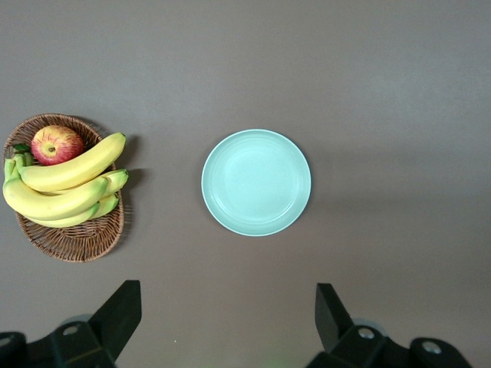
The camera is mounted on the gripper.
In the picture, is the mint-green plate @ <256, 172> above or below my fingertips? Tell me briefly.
In the picture, the mint-green plate @ <256, 172> is above the fingertips.
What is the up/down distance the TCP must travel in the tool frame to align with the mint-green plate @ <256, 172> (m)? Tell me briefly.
A correction of 0.054 m up.
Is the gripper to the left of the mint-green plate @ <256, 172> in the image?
yep
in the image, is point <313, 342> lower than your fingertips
Yep.
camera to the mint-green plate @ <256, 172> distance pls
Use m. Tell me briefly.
It's 0.558 m away.
